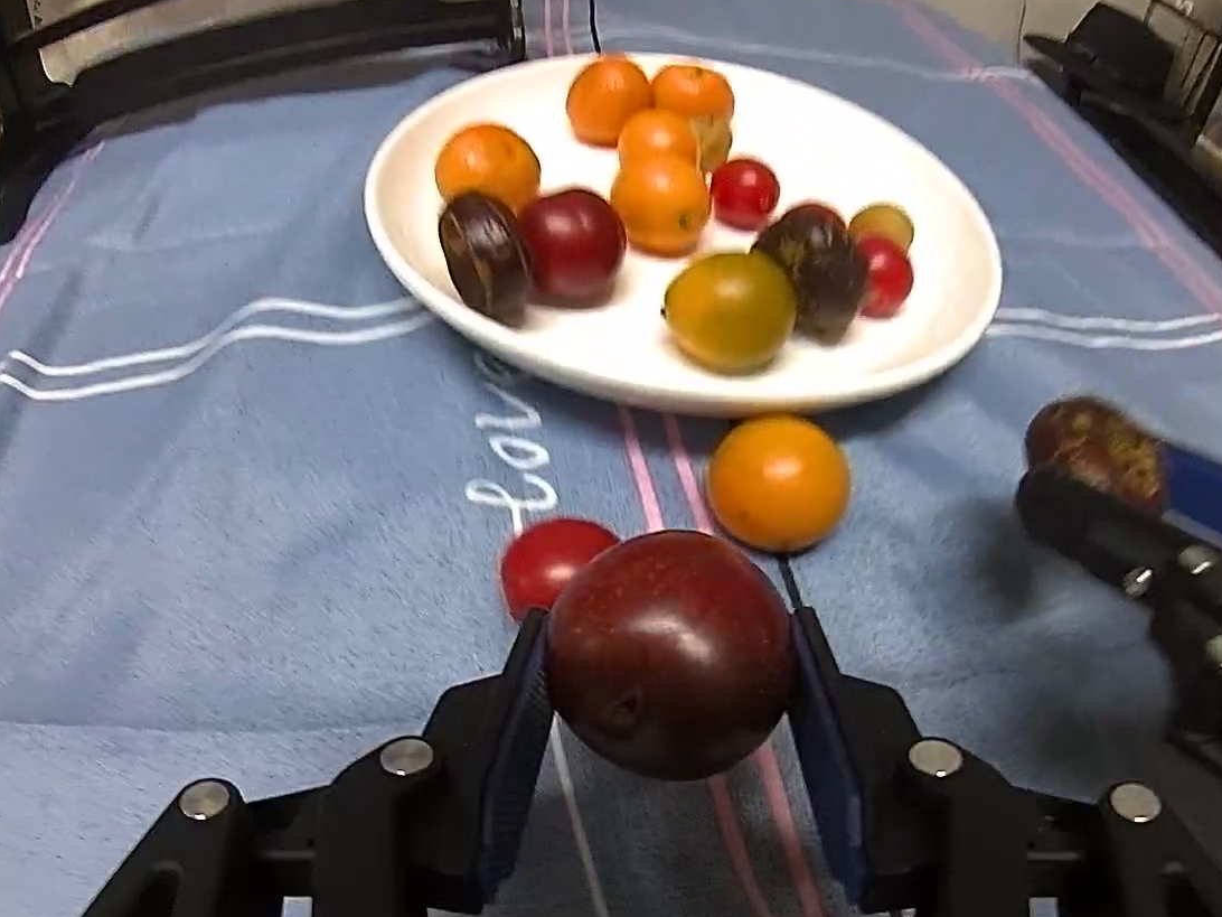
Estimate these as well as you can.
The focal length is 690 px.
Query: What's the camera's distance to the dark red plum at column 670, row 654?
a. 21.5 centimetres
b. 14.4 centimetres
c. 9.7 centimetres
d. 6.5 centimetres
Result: c. 9.7 centimetres
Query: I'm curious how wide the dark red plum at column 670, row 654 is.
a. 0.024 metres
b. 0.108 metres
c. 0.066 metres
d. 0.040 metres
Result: d. 0.040 metres
